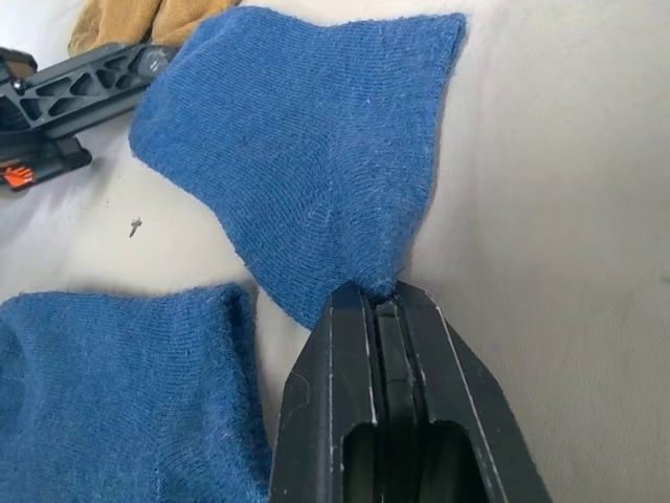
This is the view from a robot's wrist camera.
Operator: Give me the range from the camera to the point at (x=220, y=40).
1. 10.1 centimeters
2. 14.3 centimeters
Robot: 2
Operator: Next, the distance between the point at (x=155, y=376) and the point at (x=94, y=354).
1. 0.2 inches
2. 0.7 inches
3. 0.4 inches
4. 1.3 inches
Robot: 4
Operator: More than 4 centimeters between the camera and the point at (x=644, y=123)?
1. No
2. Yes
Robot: 2
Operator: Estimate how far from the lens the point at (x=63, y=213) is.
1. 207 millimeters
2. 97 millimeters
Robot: 1
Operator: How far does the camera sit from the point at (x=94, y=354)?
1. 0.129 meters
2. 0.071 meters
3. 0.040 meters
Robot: 1
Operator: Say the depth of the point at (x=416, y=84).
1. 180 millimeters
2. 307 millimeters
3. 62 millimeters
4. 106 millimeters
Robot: 4
